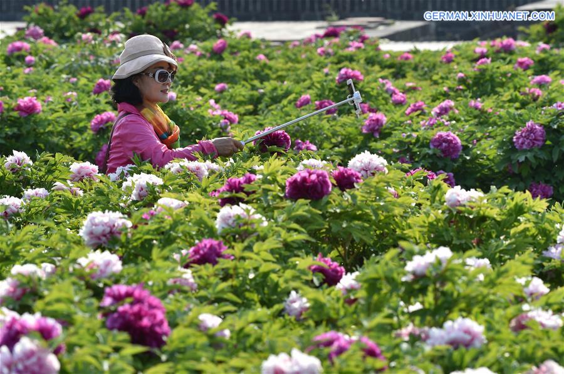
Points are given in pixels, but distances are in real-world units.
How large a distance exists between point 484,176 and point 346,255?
521 cm

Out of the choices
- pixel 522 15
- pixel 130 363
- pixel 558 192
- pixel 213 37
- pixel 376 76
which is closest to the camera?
pixel 130 363

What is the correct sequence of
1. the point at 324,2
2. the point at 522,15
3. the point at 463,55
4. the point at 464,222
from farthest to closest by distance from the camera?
the point at 324,2, the point at 522,15, the point at 463,55, the point at 464,222

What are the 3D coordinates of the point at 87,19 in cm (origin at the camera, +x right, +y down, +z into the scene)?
(-295, -254, 2580)

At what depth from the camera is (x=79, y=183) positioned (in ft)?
28.8

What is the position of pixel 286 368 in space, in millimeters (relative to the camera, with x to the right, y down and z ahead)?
(11, 486, 4566)

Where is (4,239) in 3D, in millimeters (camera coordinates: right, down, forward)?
(-1067, 202, 6543)

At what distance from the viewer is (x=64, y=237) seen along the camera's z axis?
6.39 meters

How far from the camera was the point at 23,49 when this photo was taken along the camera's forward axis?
64.1 feet

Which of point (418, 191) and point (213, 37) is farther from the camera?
point (213, 37)

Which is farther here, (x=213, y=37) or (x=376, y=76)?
(x=213, y=37)

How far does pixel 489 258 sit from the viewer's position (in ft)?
21.7

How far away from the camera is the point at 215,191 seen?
7559 mm

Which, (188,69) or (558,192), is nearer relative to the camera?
(558,192)

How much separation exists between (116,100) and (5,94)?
4827 millimetres

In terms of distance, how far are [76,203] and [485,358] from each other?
12.0 ft

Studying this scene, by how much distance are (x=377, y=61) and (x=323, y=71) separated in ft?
10.0

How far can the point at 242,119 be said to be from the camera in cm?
1487

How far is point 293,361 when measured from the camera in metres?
4.60

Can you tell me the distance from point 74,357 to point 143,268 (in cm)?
107

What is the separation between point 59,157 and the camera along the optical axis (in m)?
9.73

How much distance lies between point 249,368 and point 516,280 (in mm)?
1474

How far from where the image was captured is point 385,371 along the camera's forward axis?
4.74 metres
